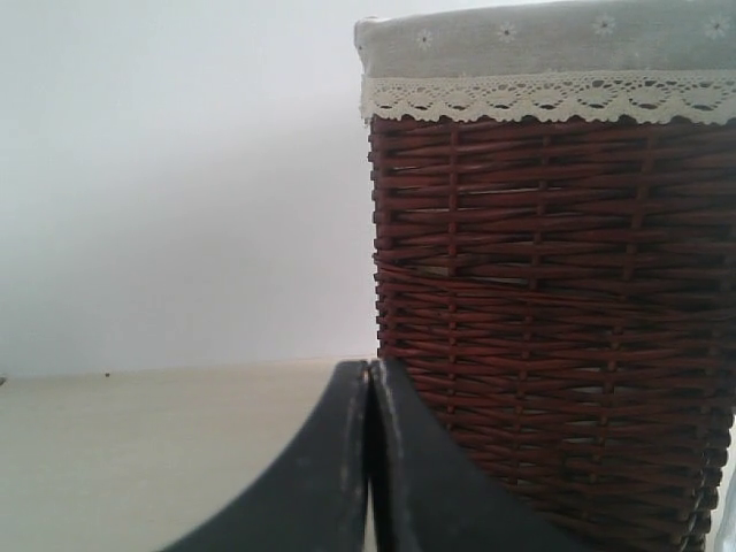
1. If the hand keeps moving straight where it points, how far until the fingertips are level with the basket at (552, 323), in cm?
11.2 cm
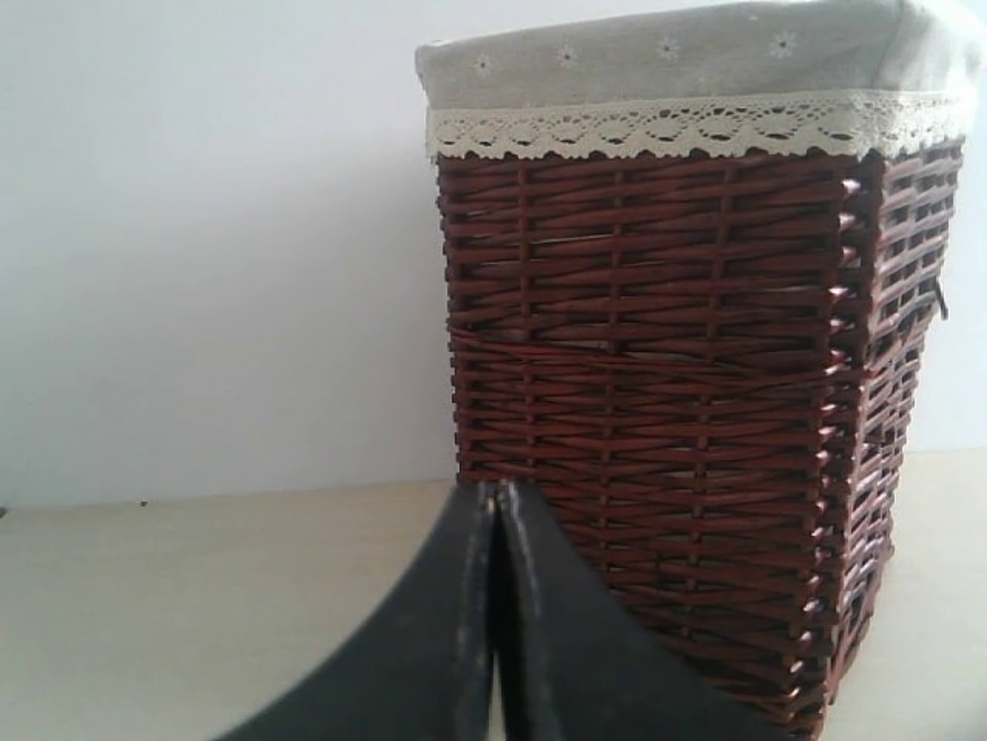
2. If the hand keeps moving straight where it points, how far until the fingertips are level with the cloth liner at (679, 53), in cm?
24.3 cm
